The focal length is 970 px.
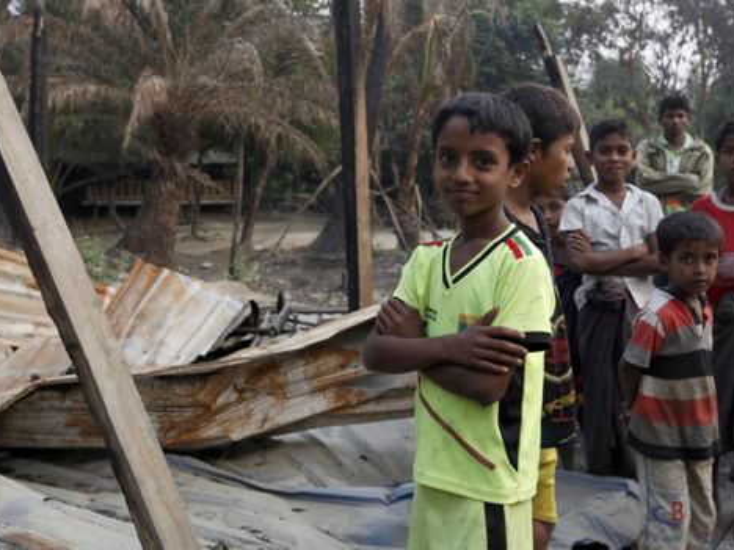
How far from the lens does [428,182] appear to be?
77.4 feet

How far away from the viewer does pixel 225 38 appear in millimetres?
12959

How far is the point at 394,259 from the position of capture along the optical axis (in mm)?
16155

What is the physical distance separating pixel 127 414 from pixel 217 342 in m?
1.77

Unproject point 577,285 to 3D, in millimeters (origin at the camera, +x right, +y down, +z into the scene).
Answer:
(883, 46, 4100)

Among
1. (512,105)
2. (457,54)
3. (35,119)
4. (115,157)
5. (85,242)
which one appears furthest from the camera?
(115,157)

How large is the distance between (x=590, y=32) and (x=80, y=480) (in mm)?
25186

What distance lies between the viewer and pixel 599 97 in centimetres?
2528

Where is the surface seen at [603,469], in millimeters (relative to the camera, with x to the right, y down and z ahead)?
(908, 749, 3771)

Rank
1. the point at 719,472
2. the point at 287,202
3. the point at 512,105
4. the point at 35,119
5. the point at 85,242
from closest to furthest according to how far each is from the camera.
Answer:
the point at 512,105 → the point at 719,472 → the point at 35,119 → the point at 85,242 → the point at 287,202

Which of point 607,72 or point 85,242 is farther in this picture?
point 607,72

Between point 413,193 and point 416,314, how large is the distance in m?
14.9

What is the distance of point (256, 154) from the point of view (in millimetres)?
18089

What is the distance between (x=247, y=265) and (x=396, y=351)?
1264 cm

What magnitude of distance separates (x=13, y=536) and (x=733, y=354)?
249 centimetres

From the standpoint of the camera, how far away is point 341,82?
3907mm

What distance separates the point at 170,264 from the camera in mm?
14613

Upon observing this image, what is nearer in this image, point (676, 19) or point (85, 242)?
point (85, 242)

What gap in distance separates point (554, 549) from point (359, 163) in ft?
5.58

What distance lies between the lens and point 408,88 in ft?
67.6

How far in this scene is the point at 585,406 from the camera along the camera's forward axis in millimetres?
3811

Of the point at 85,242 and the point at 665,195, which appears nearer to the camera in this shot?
the point at 665,195

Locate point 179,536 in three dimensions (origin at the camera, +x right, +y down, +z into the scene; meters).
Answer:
(-0.41, 0.57, 2.10)
